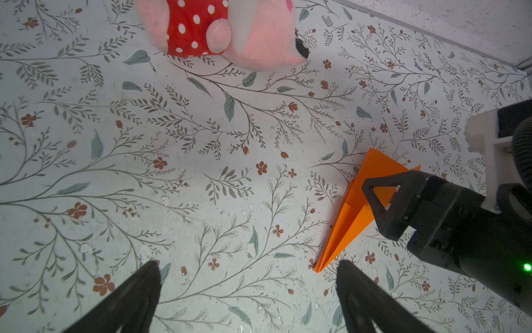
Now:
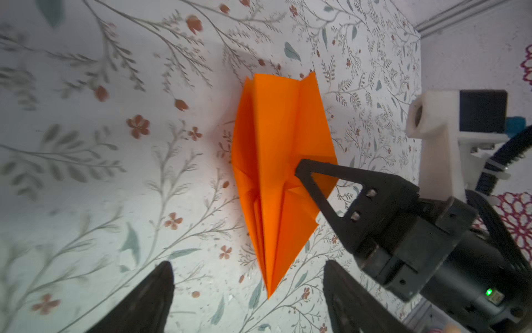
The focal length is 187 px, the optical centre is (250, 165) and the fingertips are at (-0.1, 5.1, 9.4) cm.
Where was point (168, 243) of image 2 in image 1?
[274, 246]
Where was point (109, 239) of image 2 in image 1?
[243, 234]
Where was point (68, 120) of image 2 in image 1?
[231, 164]
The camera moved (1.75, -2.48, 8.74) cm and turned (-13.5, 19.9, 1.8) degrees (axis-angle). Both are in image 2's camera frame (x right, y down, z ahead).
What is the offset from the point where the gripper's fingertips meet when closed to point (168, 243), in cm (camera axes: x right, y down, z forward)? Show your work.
In image 1: (274, 246)
Lens distortion: small
Without the rotation = (274, 246) rotated by (13.5, -19.9, -1.8) degrees = (210, 198)
Shift in y = 198 - 243 = -45 px
Pixels from centre = 198 - 165 = 33 px
Depth = (focal length * move down - pixels from centre * move ahead) / shift = (187 * (-2.48) - 33 * 8.74) / (-45) = (-463.76 - 288.42) / (-45) = -752.18 / (-45) = 16.7 cm
Right of the camera ≈ -7.3 cm
Down from the camera ≈ 6.6 cm
Offset = (right, down, depth) - fingertips = (-7.3, 6.6, 16.7) - (-0.1, 5.1, 9.4) = (-7.2, 1.5, 7.3) cm
Between the fingers? no
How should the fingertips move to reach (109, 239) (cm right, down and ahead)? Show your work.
In image 1: (243, 234)
Lens distortion: small
Without the rotation = (243, 234) rotated by (13.5, -19.9, -1.8) degrees = (178, 191)
Shift in x = 178 - 109 = 69 px
Pixels from centre = 178 - 250 = -72 px
Depth = (focal length * move right - pixels from centre * move ahead) / shift = (187 * 1.75 - (-72) * 8.74) / 69 = (327.25 - (-629.28)) / 69 = 956.53 / 69 = 13.9 cm
Right of the camera ≈ -10.5 cm
Down from the camera ≈ 5.2 cm
Offset = (right, down, depth) - fingertips = (-10.5, 5.2, 13.9) - (-0.1, 5.1, 9.4) = (-10.4, 0.1, 4.5) cm
Between the fingers? no
